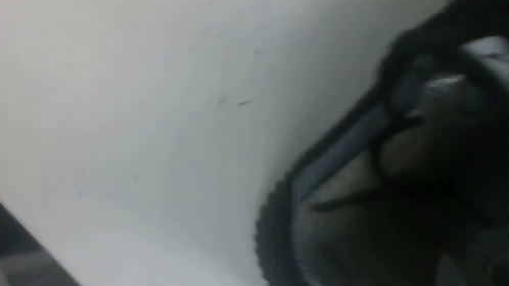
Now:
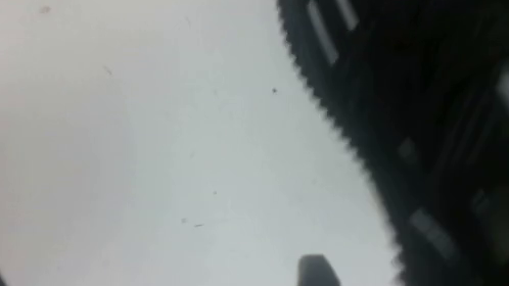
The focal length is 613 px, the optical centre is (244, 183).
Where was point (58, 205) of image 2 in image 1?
[56, 123]
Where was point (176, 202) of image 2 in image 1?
[206, 86]
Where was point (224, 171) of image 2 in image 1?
[263, 24]
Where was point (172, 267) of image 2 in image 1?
[221, 176]
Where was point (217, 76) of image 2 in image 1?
out of view
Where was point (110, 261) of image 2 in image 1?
[141, 184]
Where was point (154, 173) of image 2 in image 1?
[167, 49]
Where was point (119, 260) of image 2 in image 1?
[151, 181]
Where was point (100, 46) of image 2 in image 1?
out of view
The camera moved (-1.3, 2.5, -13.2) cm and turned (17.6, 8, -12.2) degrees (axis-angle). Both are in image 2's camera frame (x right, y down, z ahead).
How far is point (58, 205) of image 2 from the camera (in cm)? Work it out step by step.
Match in image 1: (56, 123)
Lens distortion: small
With the camera's turn undone = (56, 123) rotated by (-17.6, -8, 12.2) degrees = (-47, 263)
Parallax in x = -47 - 58 = -105 px
Pixels from centre = -47 - 244 = -291 px
Depth = (focal length * move right - pixels from centre * move ahead) / parallax = (613 * (-1.3) - (-291) * (-13.2)) / (-105) = (-796.9 - 3841.2) / (-105) = -4638.1 / (-105) = 44.2 cm
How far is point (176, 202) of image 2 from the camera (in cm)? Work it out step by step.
Match in image 1: (206, 86)
Lens distortion: small
With the camera's turn undone = (206, 86) rotated by (-17.6, -8, 12.2) degrees = (121, 259)
Parallax in y = 259 - 202 = 57 px
Pixels from centre = 259 - 183 = 76 px
Depth = (focal length * move down - pixels from centre * move ahead) / parallax = (613 * 2.5 - 76 * (-13.2)) / 57 = (1532.5 - (-1003.2)) / 57 = 2535.7 / 57 = 44.5 cm
